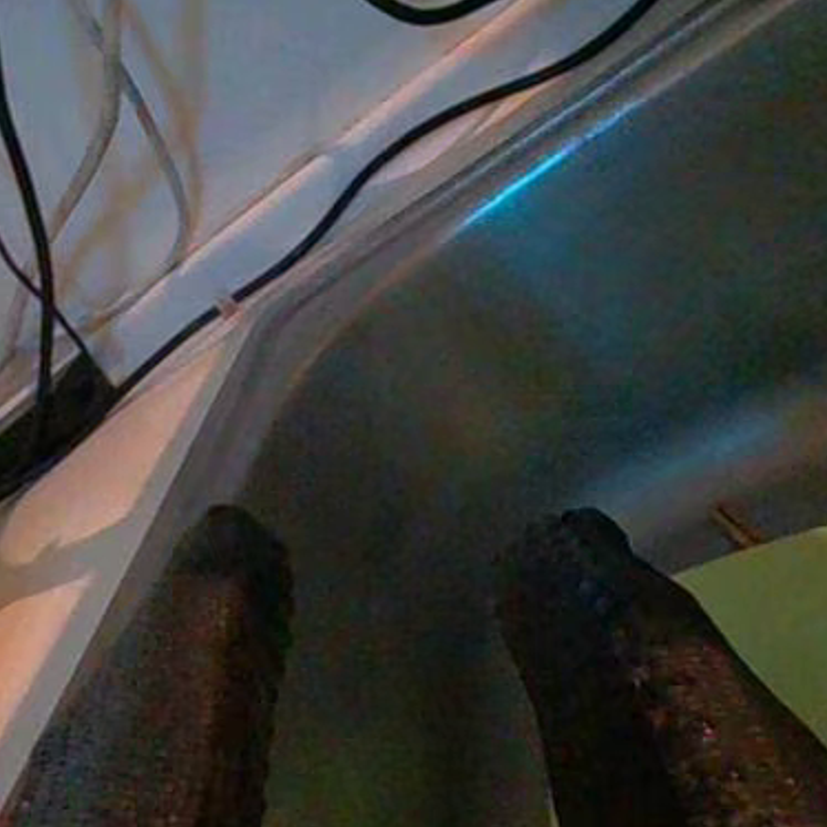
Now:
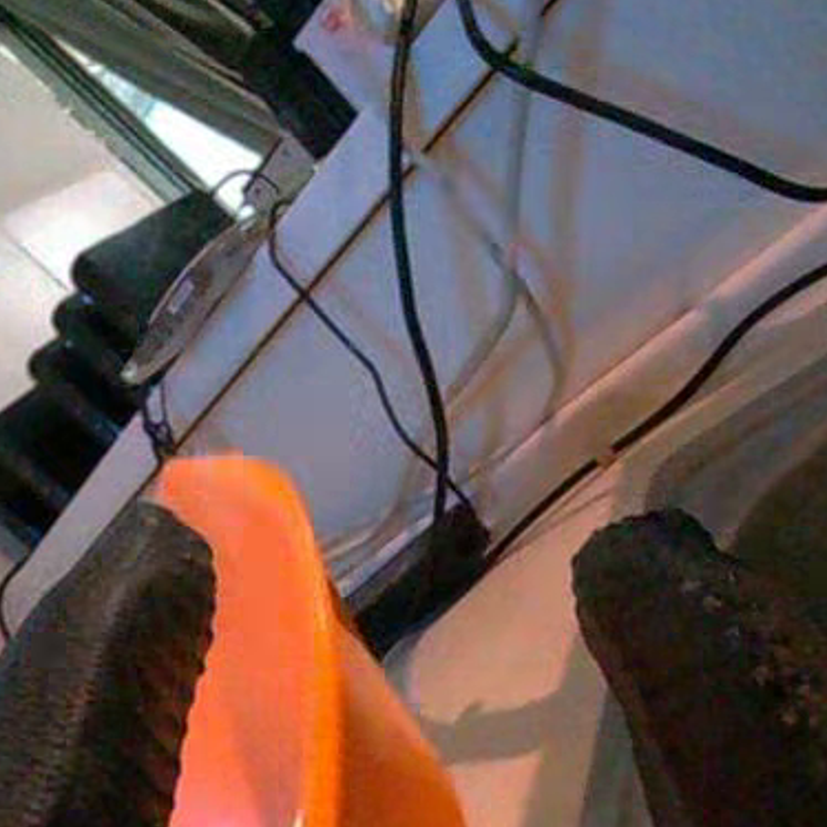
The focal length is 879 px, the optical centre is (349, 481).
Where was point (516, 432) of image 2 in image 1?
[142, 276]
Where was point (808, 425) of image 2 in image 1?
[397, 260]
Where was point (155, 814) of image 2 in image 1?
on the gripper
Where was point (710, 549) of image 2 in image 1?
on the gripper
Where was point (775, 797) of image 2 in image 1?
on the gripper
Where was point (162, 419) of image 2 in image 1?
out of view
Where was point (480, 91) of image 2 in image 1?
out of view
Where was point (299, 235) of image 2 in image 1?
out of view
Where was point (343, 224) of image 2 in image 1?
out of view
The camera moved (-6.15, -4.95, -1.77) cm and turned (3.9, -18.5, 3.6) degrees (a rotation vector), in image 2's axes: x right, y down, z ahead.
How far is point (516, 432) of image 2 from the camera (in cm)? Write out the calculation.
Same point in image 1: (142, 276)
Lens distortion: small
With the camera's turn undone = (142, 276) rotated by (-3.9, 18.5, -3.6) degrees = (420, 347)
Parallax in x = 420 - 516 = -96 px
Pixels from centre = 420 - 349 = 71 px
Depth = (focal length × move right - pixels from centre × move ahead) / parallax = (879 × (-6.15) - 71 × (-1.77)) / (-96) = (-5405.85 - (-125.67)) / (-96) = -5280.18 / (-96) = 55.0 cm
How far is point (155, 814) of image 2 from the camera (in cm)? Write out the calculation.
Same point in image 1: it moves with the camera, so can't triangulate
Estimated depth ≈ 7.1 cm
